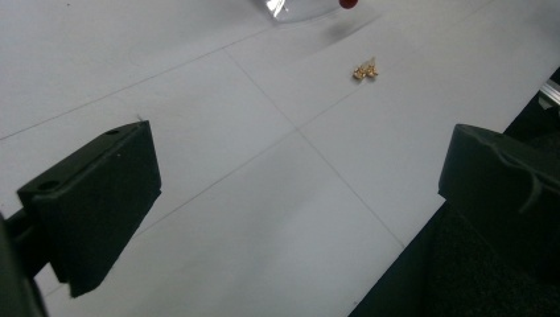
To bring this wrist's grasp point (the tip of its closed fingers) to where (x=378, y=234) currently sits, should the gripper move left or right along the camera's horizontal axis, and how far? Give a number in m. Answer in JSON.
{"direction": "right", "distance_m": 0.059}

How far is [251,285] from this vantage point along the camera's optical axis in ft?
0.51

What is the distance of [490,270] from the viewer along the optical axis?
0.19 metres

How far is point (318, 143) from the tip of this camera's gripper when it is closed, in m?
0.10

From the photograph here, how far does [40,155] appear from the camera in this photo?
16.3 cm

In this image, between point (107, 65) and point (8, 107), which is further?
point (107, 65)

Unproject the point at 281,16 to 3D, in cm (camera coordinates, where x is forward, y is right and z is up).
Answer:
(26.2, 0.2, 13.0)

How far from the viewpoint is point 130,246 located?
152mm

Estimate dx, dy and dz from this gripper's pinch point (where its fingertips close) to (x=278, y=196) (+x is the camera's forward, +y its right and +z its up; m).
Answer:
(0.074, -0.006, -0.028)

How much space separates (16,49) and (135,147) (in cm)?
19.3

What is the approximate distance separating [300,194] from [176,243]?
0.08m

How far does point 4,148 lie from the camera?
0.528 ft

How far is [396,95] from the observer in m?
0.24

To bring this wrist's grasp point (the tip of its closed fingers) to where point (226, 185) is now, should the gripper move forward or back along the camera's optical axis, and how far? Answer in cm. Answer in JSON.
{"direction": "forward", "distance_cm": 7.1}

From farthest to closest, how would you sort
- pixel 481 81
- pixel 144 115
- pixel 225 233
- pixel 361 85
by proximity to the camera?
pixel 481 81
pixel 361 85
pixel 144 115
pixel 225 233

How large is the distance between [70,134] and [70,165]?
5.41 inches

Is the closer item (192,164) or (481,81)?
(192,164)

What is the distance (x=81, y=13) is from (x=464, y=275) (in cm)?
33.2

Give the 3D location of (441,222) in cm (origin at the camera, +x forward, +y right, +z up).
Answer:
(20.3, 11.5, -4.5)

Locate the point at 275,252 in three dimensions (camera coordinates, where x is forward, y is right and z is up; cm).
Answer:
(16.6, -0.3, -5.5)

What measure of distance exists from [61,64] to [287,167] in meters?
0.17

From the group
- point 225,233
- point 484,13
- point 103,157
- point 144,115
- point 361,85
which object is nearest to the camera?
point 103,157

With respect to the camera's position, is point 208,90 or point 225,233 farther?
point 208,90

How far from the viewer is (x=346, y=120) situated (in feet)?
0.73

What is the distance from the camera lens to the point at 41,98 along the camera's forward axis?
0.18 m

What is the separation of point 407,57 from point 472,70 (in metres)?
0.07

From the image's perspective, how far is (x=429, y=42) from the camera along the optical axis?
290 millimetres
